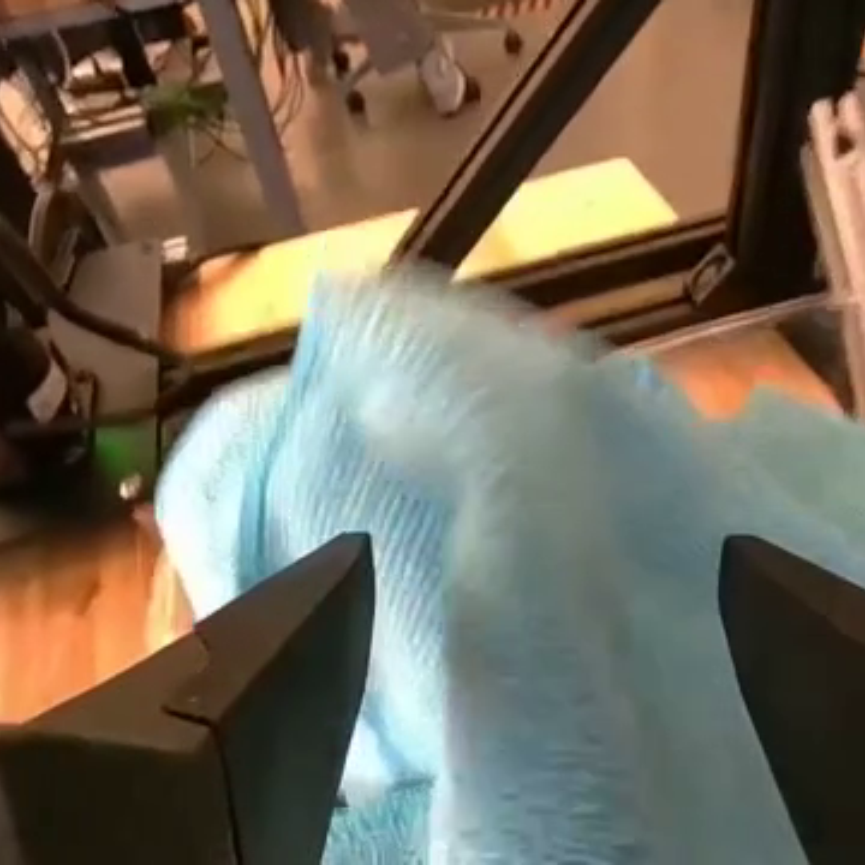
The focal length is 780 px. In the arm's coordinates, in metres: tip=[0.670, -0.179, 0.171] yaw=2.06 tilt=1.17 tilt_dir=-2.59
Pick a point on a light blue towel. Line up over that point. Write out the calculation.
Light blue towel: pixel (525, 712)
Going straight down, the gripper lands at: (574, 694)
Error right in the image ≈ -0.008 m
Error up in the image ≈ -0.002 m
Image right, in the arm's axes = (cos(yaw), sin(yaw)) = (cos(2.06), sin(2.06)) = (-0.470, 0.883)
Image up, in the arm's axes = (-sin(yaw), cos(yaw)) = (-0.883, -0.470)
Move = error right * image right + error up * image up = -0.008 * (-0.470, 0.883) + (-0.002) * (-0.883, -0.470) = (0.006, -0.006) m
New position = tip + move = (0.670, -0.179) + (0.006, -0.006) = (0.676, -0.185) m
Distance to move = sqrt(0.006^2 + (-0.006)^2) = 0.008 m
Already lined up (within 0.02 m)? 0.008 < 0.02, so yes
